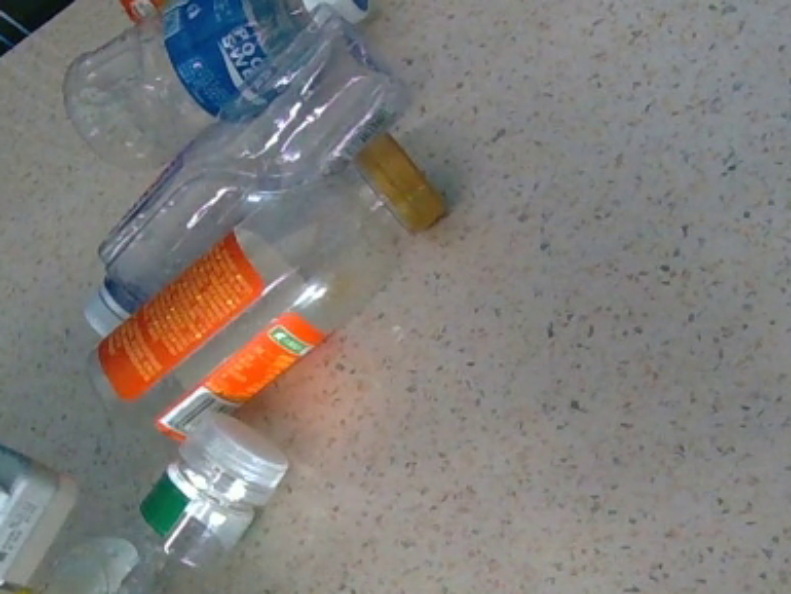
Suppose the picture is shown in a mirror. Does the blue label located at (220, 31) then appear on the left?
Answer:
No.
Where would you grab the blue label located at (220, 31), its left or right side, to pull it in toward the middle of the image?
Answer:
Right.
